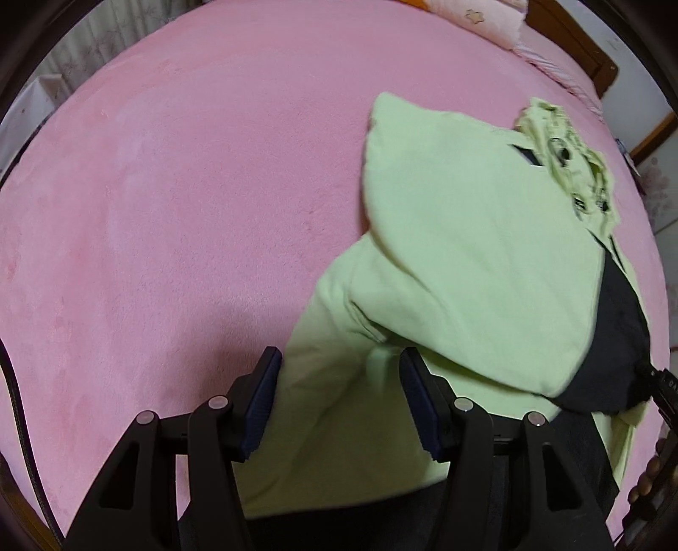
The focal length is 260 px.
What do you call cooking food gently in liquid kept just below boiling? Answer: Simmering
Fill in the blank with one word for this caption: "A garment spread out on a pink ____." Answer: Bed
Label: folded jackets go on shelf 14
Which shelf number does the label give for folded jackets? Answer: Shelf 14
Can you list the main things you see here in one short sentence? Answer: A light green and black garment, a pink bed, a pillow and black robot grippers.
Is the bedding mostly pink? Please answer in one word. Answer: Yes
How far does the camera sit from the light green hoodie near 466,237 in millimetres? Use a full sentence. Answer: The camera's distance to the light green hoodie near 466,237 comes out to 140 mm.
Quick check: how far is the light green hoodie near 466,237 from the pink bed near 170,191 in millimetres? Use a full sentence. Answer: The Euclidean distance from the light green hoodie near 466,237 to the pink bed near 170,191 measures 196 mm.
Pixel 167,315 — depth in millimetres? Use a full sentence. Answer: The camera depth at pixel 167,315 is 121 mm.
